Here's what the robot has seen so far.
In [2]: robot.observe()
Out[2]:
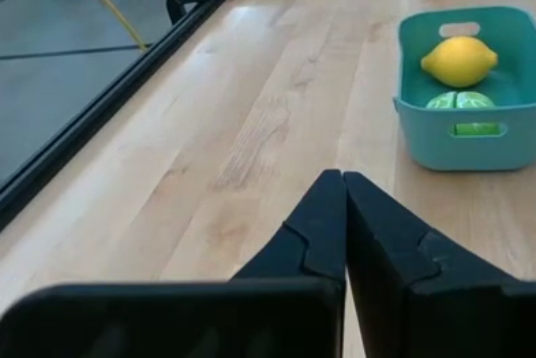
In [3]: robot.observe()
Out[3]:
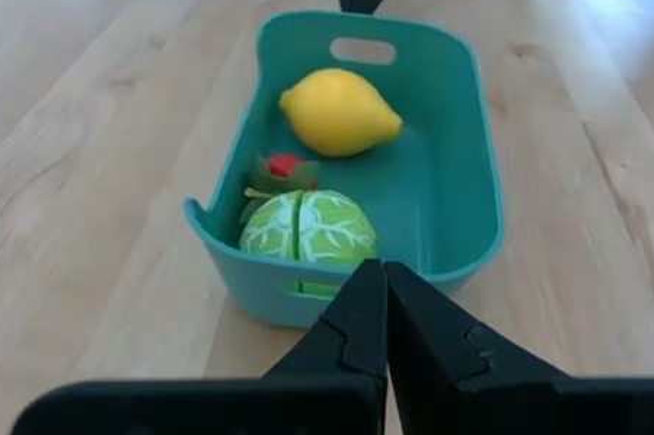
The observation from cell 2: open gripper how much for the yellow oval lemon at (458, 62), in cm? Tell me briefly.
Close to 4 cm.
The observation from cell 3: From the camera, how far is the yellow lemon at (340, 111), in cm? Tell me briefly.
About 23 cm from the camera.
